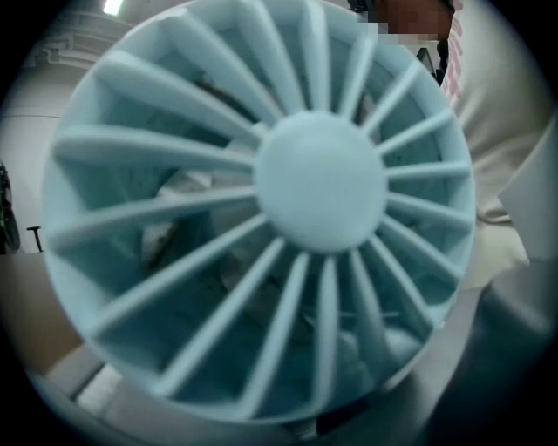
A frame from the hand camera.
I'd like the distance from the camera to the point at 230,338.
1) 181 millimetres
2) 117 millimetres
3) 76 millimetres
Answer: 2)
